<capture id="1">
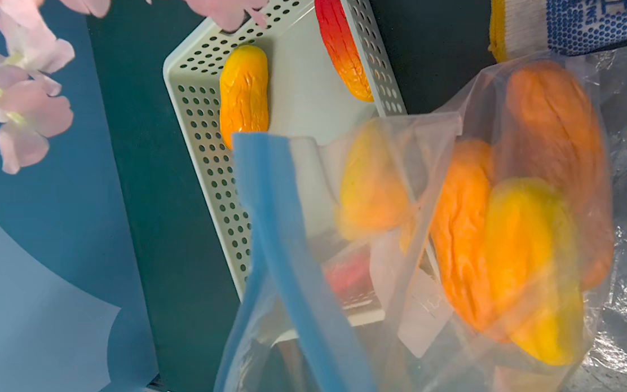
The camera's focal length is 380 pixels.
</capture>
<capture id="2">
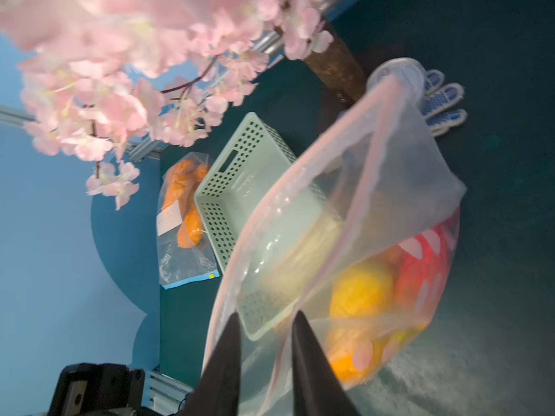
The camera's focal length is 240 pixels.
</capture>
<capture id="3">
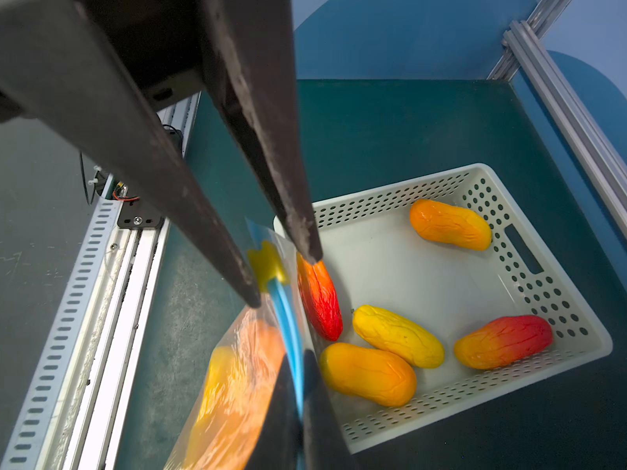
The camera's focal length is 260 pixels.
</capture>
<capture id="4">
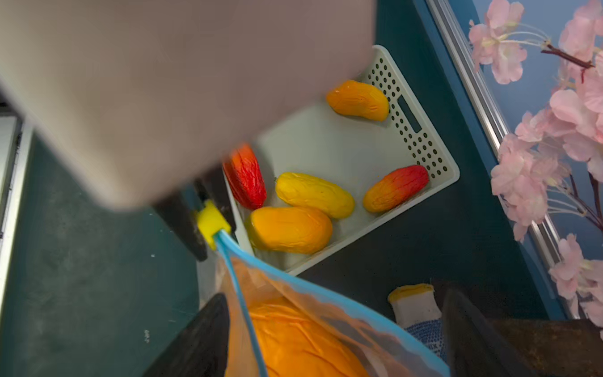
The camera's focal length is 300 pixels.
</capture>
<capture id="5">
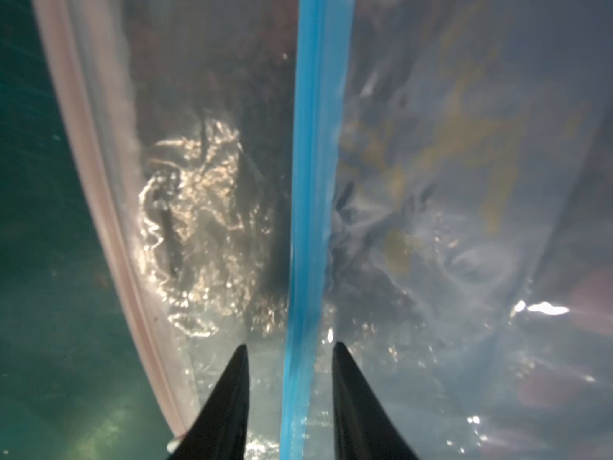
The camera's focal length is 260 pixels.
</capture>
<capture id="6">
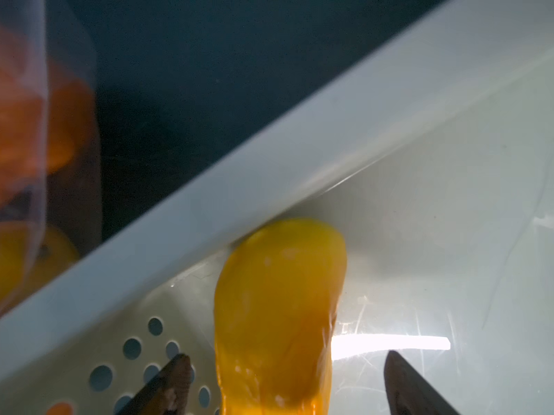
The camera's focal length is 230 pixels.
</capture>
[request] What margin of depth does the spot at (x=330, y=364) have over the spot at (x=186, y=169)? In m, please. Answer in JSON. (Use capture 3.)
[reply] {"answer_m": 0.262}
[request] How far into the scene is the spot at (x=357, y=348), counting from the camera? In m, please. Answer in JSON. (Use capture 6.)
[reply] {"answer_m": 0.120}
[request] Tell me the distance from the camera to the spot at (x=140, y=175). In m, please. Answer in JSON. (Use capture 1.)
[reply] {"answer_m": 0.697}
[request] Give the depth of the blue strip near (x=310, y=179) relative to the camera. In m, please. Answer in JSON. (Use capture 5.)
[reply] {"answer_m": 0.074}
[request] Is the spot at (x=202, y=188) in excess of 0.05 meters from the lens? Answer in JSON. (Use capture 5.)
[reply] {"answer": true}
